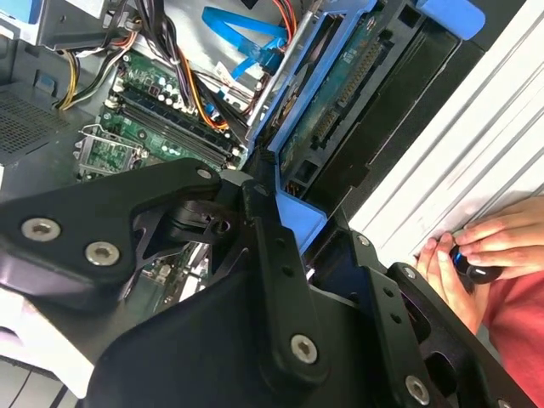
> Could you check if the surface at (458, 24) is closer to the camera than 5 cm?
no
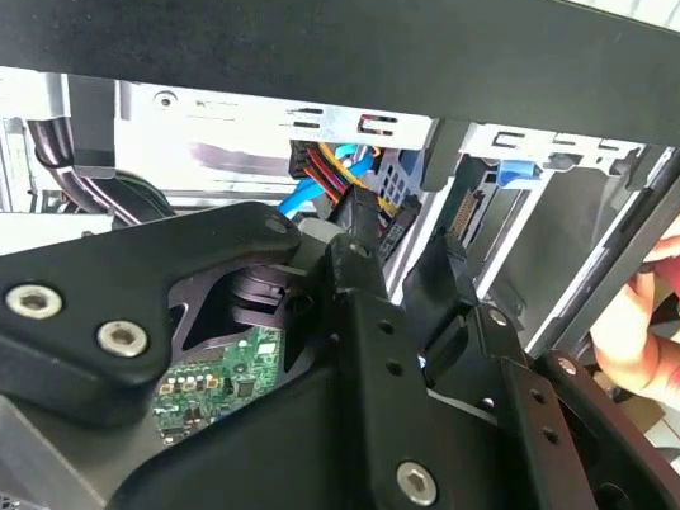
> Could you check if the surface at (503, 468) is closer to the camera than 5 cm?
no
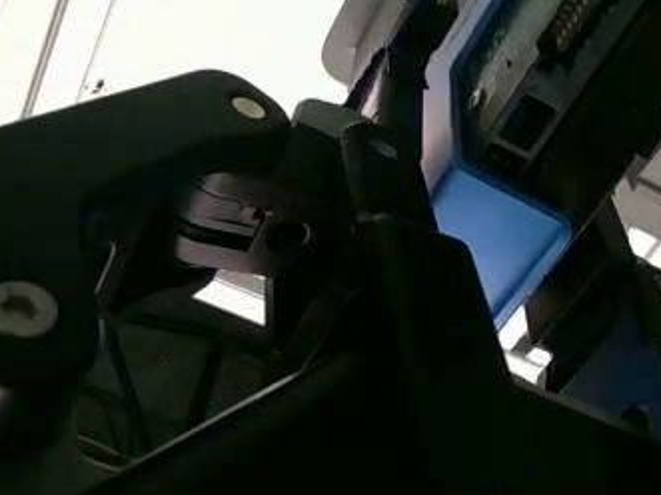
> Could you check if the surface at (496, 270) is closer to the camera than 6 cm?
no
